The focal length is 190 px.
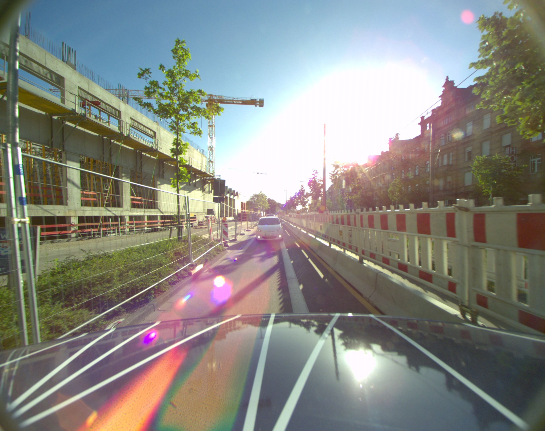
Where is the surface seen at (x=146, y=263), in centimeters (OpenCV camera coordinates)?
(-312, 113, 471)

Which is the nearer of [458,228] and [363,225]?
[363,225]

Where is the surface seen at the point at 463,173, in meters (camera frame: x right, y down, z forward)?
(29.57, -6.94, 29.87)

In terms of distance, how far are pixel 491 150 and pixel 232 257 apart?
37624 mm

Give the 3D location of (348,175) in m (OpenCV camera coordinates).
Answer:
(4.57, -2.53, 11.62)

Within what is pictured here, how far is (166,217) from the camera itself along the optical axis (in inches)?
906

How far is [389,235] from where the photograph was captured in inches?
119

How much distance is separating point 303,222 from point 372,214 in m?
53.7

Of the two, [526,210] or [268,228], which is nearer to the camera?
[268,228]

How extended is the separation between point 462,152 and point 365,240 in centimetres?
3971

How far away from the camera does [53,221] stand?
17.1m

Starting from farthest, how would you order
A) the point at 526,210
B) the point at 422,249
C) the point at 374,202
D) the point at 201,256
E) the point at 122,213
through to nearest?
the point at 374,202, the point at 526,210, the point at 122,213, the point at 201,256, the point at 422,249

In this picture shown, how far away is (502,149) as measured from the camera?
24957 mm

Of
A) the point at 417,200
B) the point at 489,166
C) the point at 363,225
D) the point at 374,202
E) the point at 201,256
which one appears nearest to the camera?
the point at 363,225

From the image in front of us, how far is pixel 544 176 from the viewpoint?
20.1 m

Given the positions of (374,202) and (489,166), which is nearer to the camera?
(489,166)

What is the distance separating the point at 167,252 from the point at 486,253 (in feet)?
21.3

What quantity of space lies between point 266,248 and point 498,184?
51.1ft

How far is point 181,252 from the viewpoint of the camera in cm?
611

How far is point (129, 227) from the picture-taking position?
55.7 feet

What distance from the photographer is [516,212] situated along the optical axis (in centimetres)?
2318

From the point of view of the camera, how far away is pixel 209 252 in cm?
718

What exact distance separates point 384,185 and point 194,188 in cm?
4775
